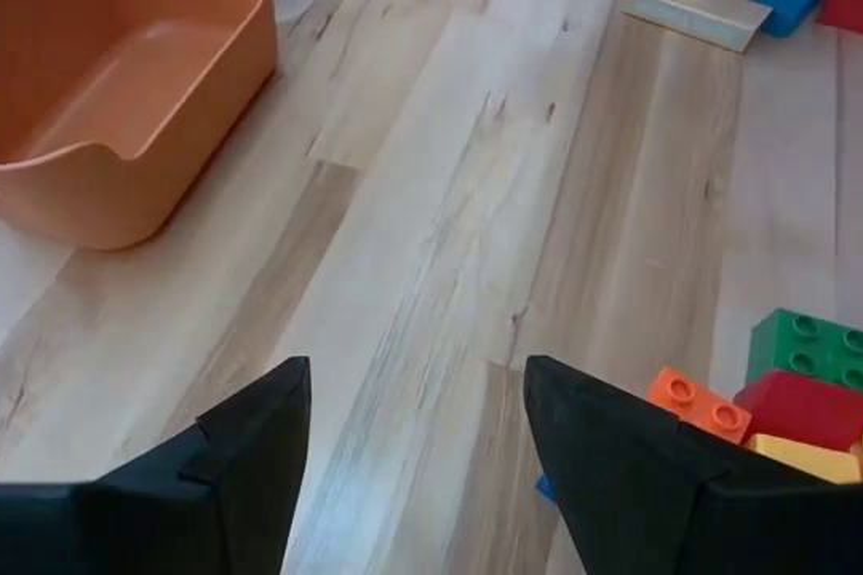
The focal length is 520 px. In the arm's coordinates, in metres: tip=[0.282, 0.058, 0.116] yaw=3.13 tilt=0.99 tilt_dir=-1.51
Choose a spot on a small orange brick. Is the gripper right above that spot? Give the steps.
Small orange brick: at (675, 392)
Where the gripper would land: (427, 507)
Gap right in the picture ≈ 0.092 m
Gap up in the picture ≈ 0.031 m
Picture right, in the arm's axes = (cos(yaw), sin(yaw)) = (cos(3.13), sin(3.13)) = (-1.000, 0.012)
Picture up, in the arm's axes = (-sin(yaw), cos(yaw)) = (-0.012, -1.000)
Move = gap right * picture right + gap up * picture up = 0.092 * (-1.000, 0.012) + 0.031 * (-0.012, -1.000) = (-0.092, -0.030) m
Target = tip + move = (0.282, 0.058) + (-0.092, -0.030) = (0.190, 0.028) m
Distance to move = sqrt((-0.092)^2 + (-0.030)^2) = 0.097 m
Lined up (within 0.02 m)? 0.097 >= 0.02, so no
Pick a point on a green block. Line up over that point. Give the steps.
Green block: at (803, 344)
Where the gripper would land: (427, 507)
Gap right in the picture ≈ 0.142 m
Gap up in the picture ≈ 0.047 m
Picture right, in the arm's axes = (cos(yaw), sin(yaw)) = (cos(3.13), sin(3.13)) = (-1.000, 0.012)
Picture up, in the arm's axes = (-sin(yaw), cos(yaw)) = (-0.012, -1.000)
Move = gap right * picture right + gap up * picture up = 0.142 * (-1.000, 0.012) + 0.047 * (-0.012, -1.000) = (-0.143, -0.045) m
Target = tip + move = (0.282, 0.058) + (-0.143, -0.045) = (0.139, 0.013) m
Distance to move = sqrt((-0.143)^2 + (-0.045)^2) = 0.150 m
Lined up to begin with (within 0.02 m)? 0.150 >= 0.02, so no
